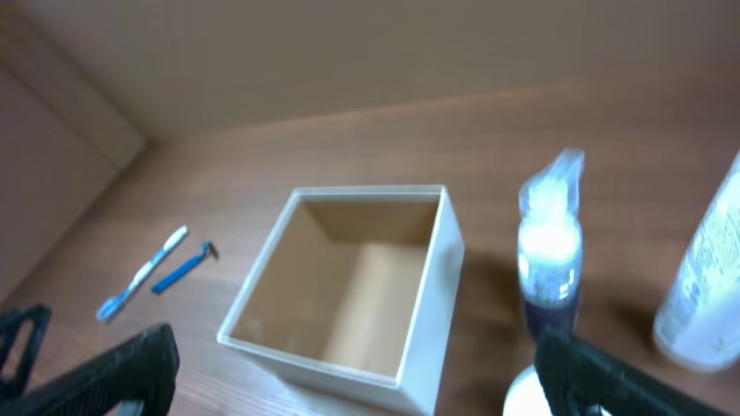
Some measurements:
**What's the lateral misalignment of the bottle near (550, 236) relative to the jaws? Reply in plain English.**
4.9 inches to the right to line up with the bottle near (550, 236).

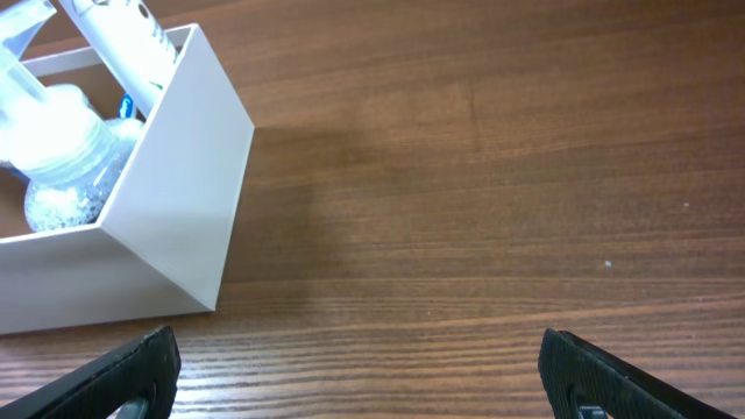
**What's the lateral misalignment of the bottle near (118, 25) relative to the jaws? Reply in plain English.**
5.8 inches to the left to line up with the bottle near (118, 25).

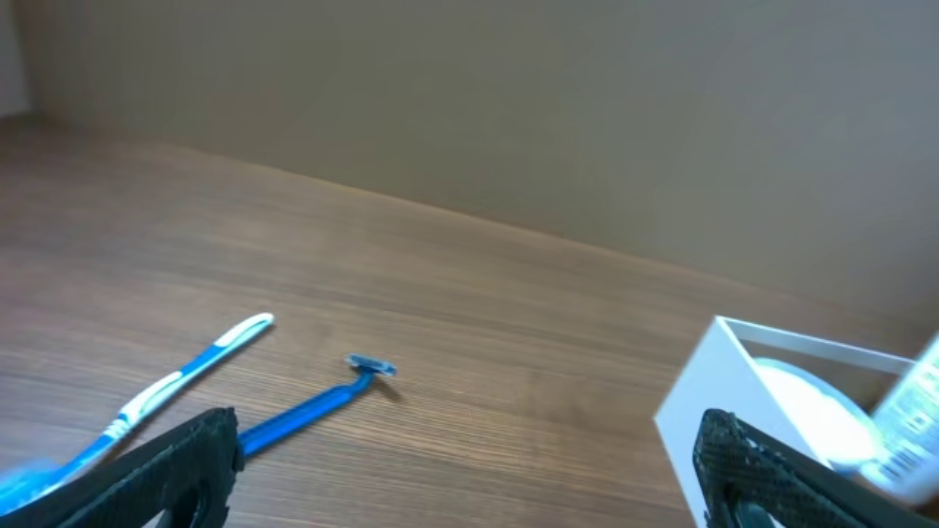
**What's the lateral misalignment of the toothbrush near (27, 483) relative to the jaws? Reply in plain English.**
8.0 inches to the left to line up with the toothbrush near (27, 483).

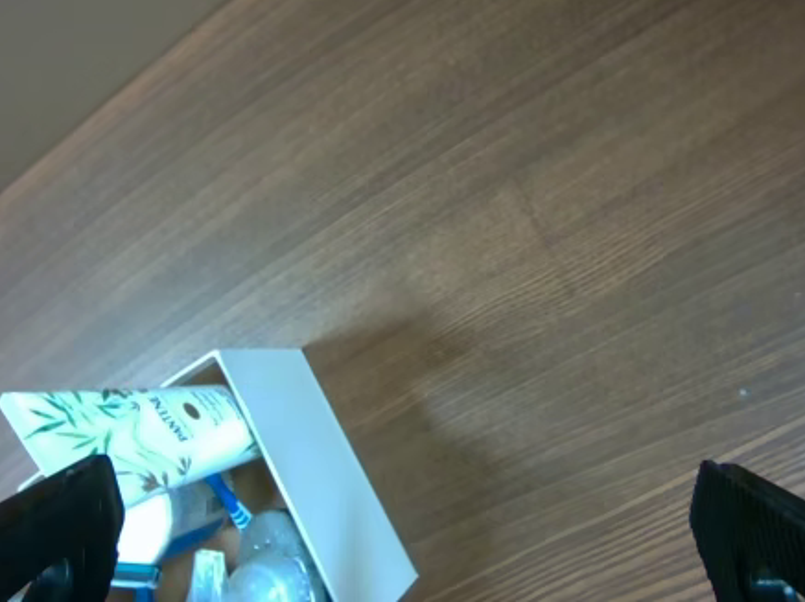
**What's the lateral misalignment of the white tube near (172, 433) relative to the jaws? Reply in plain English.**
5.2 inches to the left to line up with the white tube near (172, 433).

